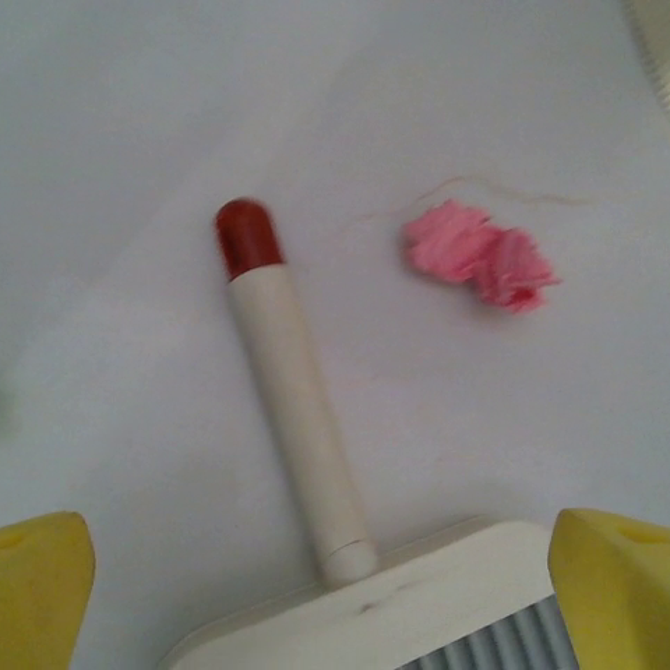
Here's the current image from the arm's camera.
| the red-tipped handle at (285, 378) camera depth (mm) | 203 |
| the red-tipped handle at (285, 378) left or right of hand | left |
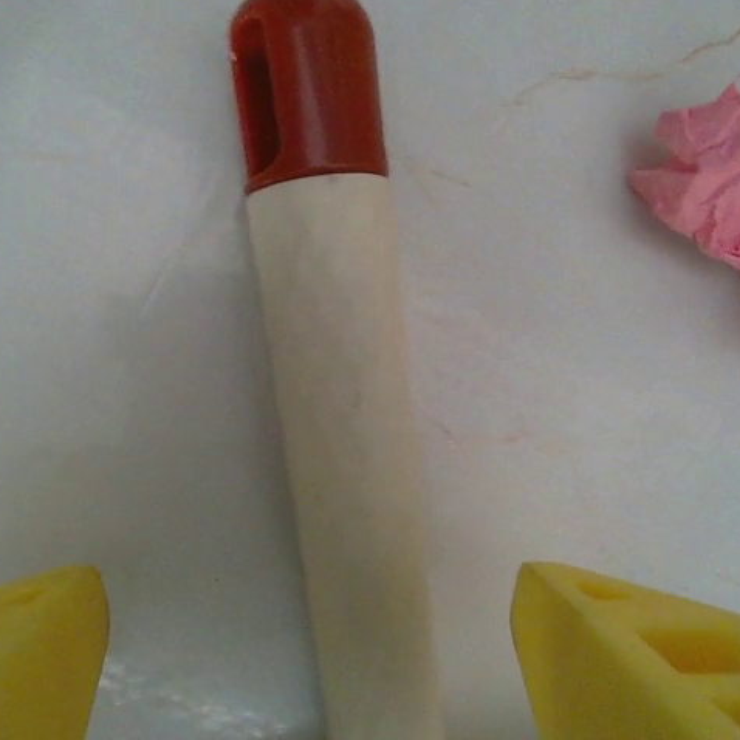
| the brush handle at (338, 463) camera depth (mm) | 98 |
| the pink wad at (733, 189) left or right of hand | right |
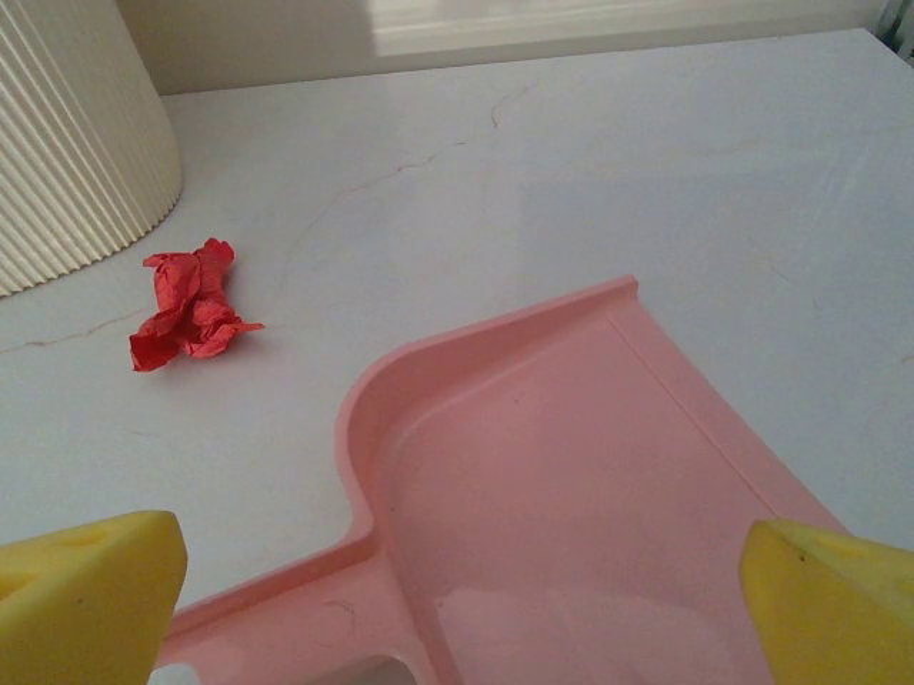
| the tall cream ribbed bin at (72, 129) camera depth (mm) | 230 |
| the tall cream ribbed bin at (72, 129) left or right of hand | left |
